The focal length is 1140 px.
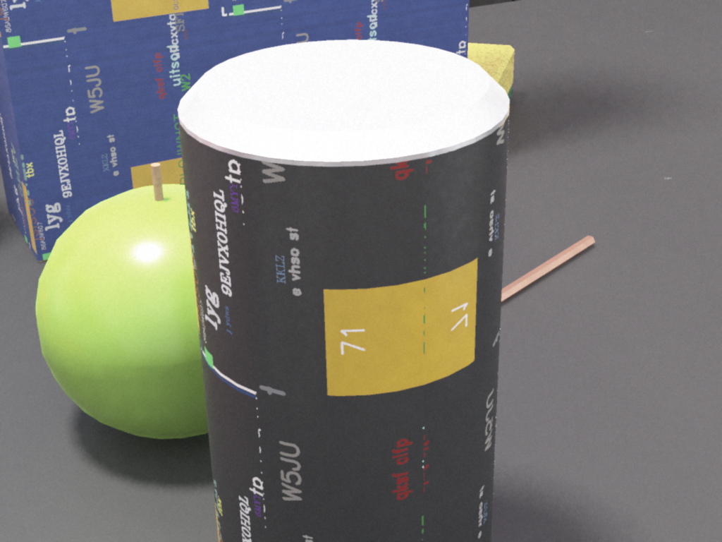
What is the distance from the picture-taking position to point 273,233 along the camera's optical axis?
209 millimetres

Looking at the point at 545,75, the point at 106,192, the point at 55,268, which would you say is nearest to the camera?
the point at 55,268

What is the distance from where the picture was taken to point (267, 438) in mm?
232

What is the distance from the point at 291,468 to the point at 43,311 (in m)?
0.11

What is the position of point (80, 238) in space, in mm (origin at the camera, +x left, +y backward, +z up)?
(75, -303, 9)

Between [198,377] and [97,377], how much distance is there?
2.6 centimetres

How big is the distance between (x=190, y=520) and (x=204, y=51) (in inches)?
7.76

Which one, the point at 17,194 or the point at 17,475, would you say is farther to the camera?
the point at 17,194

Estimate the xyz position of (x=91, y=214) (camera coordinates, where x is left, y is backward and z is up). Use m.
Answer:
(0.074, -0.312, 0.016)

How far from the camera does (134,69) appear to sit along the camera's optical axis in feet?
1.37

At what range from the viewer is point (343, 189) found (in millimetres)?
202

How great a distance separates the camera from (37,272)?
42.4 cm

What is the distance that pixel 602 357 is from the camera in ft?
1.19

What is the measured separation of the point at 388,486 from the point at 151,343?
0.281ft

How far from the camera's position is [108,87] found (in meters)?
0.42

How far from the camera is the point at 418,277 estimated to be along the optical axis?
213mm

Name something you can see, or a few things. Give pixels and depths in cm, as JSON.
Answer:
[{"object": "can", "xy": [348, 288], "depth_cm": 21.1}]

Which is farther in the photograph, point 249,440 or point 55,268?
point 55,268
